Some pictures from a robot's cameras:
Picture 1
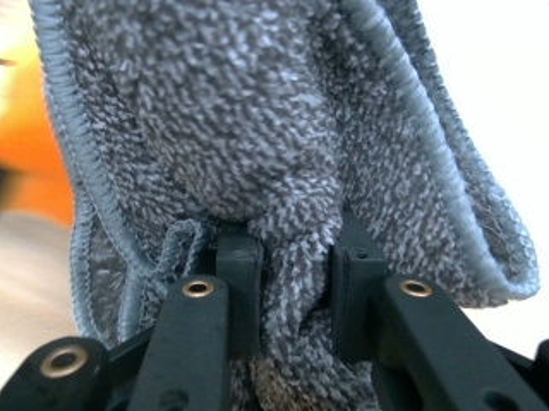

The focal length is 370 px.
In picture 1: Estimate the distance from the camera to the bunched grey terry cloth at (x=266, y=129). ~7.1 cm
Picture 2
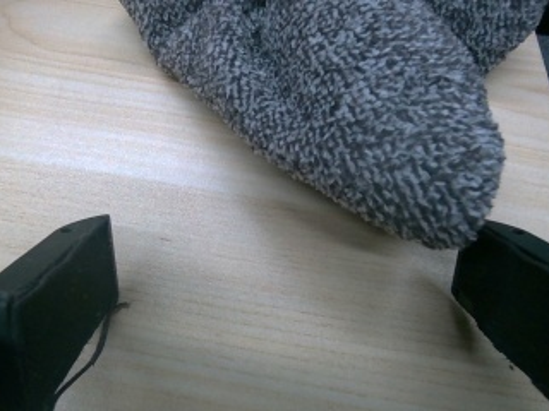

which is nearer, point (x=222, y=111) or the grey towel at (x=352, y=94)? the grey towel at (x=352, y=94)
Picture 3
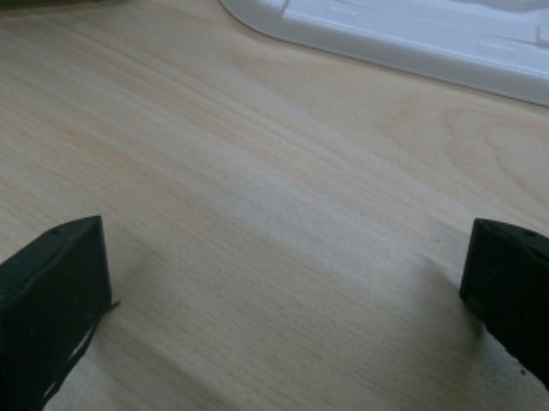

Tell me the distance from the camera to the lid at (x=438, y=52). ~13.0 cm
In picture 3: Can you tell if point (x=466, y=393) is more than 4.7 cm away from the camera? yes
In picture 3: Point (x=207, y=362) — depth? ~8.9 cm
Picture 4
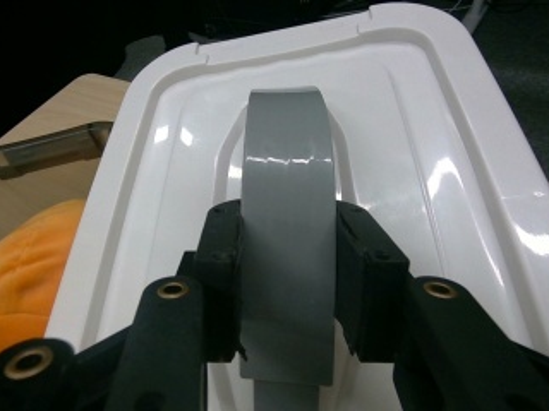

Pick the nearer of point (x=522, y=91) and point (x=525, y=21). point (x=522, y=91)
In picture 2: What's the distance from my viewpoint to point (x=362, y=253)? ~10.7 cm
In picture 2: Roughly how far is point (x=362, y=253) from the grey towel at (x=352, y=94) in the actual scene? ~4.6 cm
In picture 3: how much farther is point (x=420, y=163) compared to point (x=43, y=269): ~6.1 cm
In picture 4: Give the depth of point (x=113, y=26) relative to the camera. ~146.1 cm
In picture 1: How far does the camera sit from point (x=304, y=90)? ~7.5 cm
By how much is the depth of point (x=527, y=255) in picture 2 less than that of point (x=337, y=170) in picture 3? 4.4 cm
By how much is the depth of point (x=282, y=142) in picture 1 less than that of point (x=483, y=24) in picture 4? 160.6 cm
